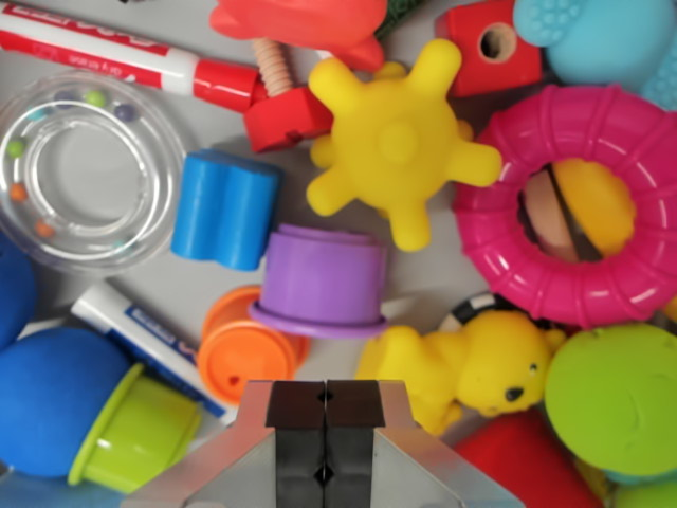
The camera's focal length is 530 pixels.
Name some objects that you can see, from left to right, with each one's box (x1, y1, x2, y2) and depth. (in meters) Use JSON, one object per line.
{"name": "blue ball", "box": [0, 328, 131, 477], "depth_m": 0.211}
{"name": "blue ball", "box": [0, 233, 37, 350], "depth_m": 0.220}
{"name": "dry erase marker", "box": [0, 2, 266, 112], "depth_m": 0.207}
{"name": "blue ball", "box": [28, 107, 49, 122], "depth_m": 0.222}
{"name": "blue ball", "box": [54, 90, 77, 110], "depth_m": 0.220}
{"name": "green stacking cup", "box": [68, 364, 201, 493], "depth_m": 0.222}
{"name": "dry erase marker", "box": [71, 283, 237, 424], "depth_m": 0.240}
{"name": "blue ball", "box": [114, 104, 136, 123], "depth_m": 0.220}
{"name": "blue plastic block", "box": [171, 149, 281, 271], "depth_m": 0.209}
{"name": "orange stacking cup", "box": [197, 286, 310, 404], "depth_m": 0.222}
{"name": "red rubber toy", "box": [211, 0, 387, 72], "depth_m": 0.175}
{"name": "red wooden block", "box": [244, 87, 333, 152], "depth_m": 0.203}
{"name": "purple stacking cup", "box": [250, 224, 387, 339], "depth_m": 0.199}
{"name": "yellow spiky toy", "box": [307, 39, 501, 251], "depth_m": 0.177}
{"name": "yellow dog toy", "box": [356, 310, 565, 435], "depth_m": 0.224}
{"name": "red wooden block", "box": [436, 0, 543, 97], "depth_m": 0.199}
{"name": "pink ring toy", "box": [454, 87, 677, 328], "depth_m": 0.180}
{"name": "red wooden block", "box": [455, 410, 603, 508], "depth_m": 0.242}

